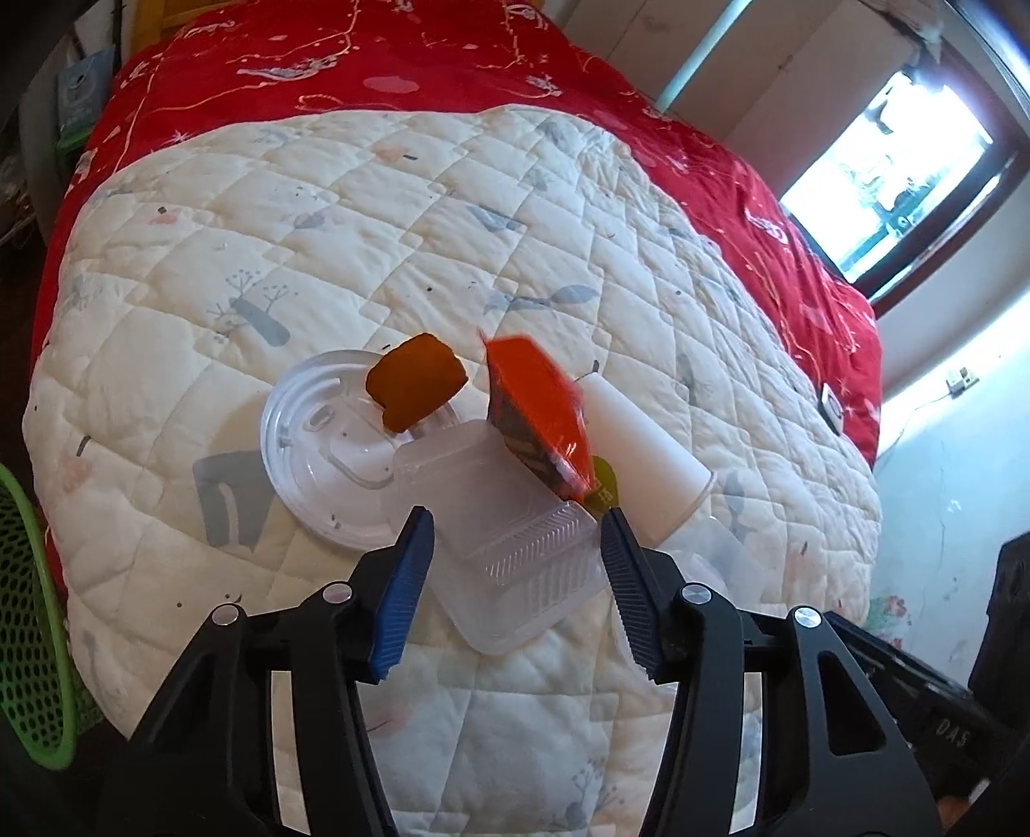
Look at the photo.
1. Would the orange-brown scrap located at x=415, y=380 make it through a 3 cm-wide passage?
no
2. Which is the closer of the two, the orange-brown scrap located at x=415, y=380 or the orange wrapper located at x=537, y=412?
the orange wrapper
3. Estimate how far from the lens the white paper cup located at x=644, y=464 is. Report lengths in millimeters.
169 mm
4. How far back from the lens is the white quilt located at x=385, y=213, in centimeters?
25.4 cm
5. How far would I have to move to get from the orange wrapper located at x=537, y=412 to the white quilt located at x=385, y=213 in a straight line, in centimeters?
22.8 cm
